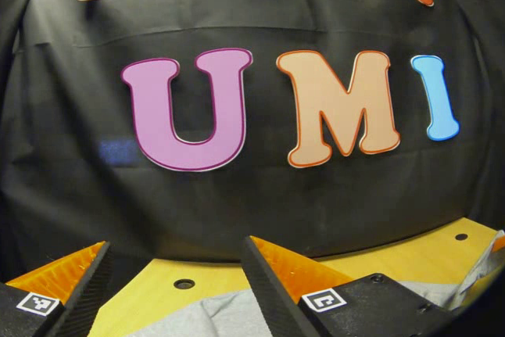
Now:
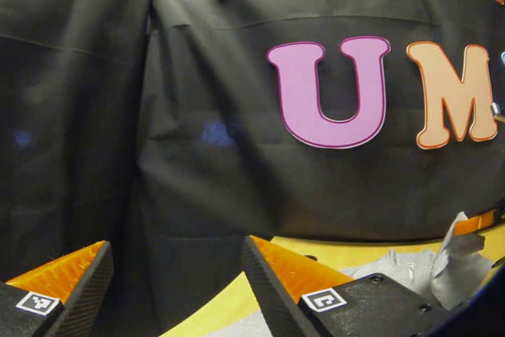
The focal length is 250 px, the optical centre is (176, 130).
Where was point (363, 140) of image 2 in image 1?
[223, 161]
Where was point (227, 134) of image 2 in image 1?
[83, 157]
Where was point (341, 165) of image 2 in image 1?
[203, 188]
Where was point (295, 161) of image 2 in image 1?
[153, 185]
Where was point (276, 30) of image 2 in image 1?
[134, 46]
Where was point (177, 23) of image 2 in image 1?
[38, 42]
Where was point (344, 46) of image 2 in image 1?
[200, 61]
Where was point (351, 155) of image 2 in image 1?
[213, 176]
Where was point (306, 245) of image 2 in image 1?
[186, 267]
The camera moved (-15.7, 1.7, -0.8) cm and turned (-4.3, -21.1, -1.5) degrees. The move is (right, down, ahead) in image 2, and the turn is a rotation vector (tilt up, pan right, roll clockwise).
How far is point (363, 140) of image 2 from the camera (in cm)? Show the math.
In image 1: (223, 161)
Lens distortion: too large to triangulate
Estimated depth ≈ 49.5 cm
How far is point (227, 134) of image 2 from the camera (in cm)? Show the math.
In image 1: (83, 157)
Lens distortion: too large to triangulate
Estimated depth ≈ 70.3 cm
